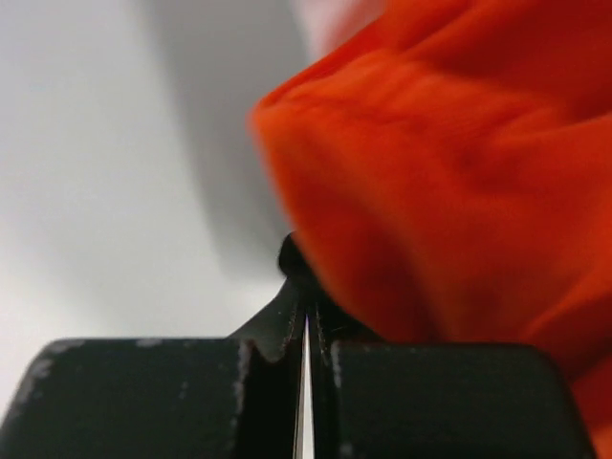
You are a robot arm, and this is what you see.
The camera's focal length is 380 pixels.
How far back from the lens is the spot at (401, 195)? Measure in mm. 112
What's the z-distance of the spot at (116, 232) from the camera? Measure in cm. 13.2
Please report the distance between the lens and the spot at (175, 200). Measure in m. 0.125
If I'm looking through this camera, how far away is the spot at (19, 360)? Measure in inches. 6.9
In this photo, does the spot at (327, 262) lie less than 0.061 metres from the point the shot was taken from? no
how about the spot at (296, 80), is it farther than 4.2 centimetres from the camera yes
